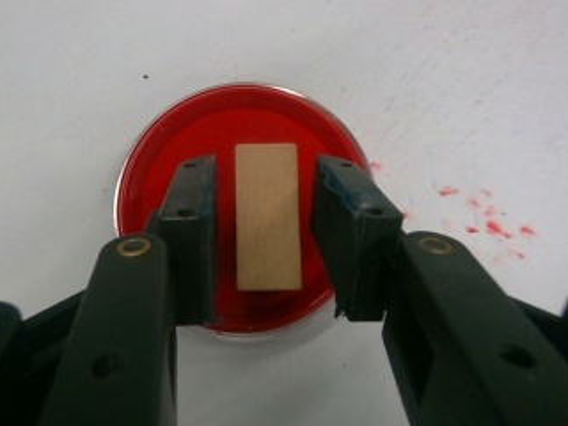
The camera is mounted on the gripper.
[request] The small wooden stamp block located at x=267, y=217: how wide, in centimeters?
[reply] 1.6 centimeters
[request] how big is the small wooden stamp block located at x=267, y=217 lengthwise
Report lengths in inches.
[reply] 1.5 inches
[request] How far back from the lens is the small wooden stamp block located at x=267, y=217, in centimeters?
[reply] 9.8 centimeters
